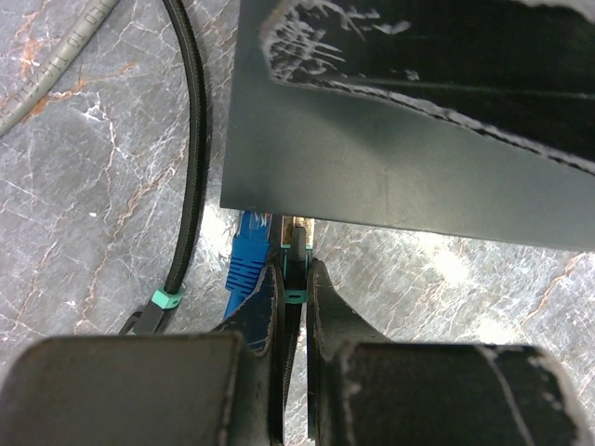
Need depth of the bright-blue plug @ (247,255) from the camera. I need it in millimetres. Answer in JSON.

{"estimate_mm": 139}

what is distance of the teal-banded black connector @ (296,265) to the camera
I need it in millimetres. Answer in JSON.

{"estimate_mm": 128}

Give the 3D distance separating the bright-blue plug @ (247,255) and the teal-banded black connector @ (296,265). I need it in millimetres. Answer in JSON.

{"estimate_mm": 22}

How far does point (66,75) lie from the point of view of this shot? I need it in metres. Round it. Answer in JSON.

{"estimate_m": 0.13}

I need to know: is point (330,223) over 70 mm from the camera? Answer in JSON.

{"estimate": true}

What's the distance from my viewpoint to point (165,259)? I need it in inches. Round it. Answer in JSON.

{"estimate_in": 6}

